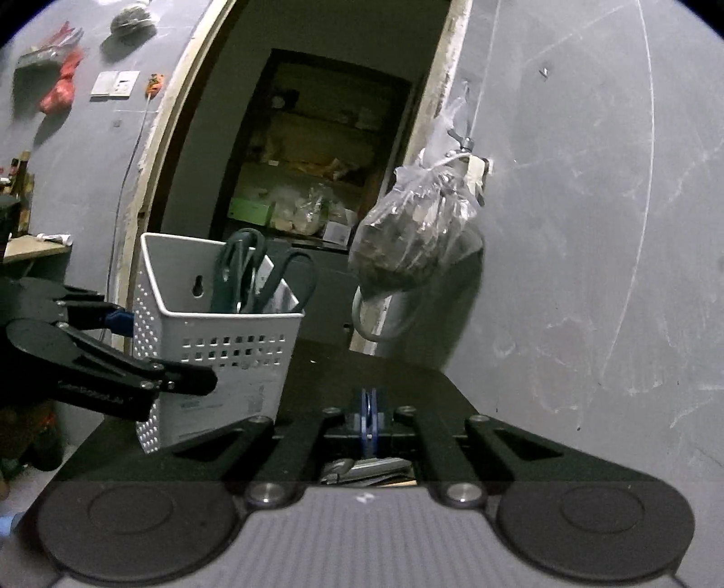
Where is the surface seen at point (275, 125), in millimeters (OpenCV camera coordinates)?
(-581, -1183, 1819)

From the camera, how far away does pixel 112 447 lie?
20.3 centimetres

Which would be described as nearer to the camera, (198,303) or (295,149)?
(198,303)

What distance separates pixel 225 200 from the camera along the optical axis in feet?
6.012

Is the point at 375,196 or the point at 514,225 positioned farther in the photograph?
the point at 375,196

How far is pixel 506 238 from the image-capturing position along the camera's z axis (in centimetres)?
56.2

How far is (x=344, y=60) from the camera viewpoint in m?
1.706

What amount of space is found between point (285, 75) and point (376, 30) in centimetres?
66.0

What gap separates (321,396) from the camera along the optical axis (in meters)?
0.429

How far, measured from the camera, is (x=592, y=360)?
1.046 feet

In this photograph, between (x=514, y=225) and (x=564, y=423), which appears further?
(x=514, y=225)

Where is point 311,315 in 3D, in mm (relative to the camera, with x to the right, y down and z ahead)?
(-214, 8, 1263)

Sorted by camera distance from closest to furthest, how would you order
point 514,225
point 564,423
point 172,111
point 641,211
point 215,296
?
1. point 215,296
2. point 641,211
3. point 564,423
4. point 514,225
5. point 172,111

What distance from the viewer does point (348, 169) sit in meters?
1.945

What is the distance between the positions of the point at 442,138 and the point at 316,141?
1.431m

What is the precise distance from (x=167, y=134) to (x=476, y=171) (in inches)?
32.40

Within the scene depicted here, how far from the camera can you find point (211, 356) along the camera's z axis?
0.201 meters

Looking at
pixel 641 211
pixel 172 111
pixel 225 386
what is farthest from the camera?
pixel 172 111

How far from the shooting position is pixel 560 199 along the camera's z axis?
423 mm

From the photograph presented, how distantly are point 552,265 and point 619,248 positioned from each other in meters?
0.124

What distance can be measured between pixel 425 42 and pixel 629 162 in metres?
1.980

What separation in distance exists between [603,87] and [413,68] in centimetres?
186.5

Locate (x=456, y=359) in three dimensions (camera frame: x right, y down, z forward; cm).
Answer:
(17.5, 9.1, 64.5)
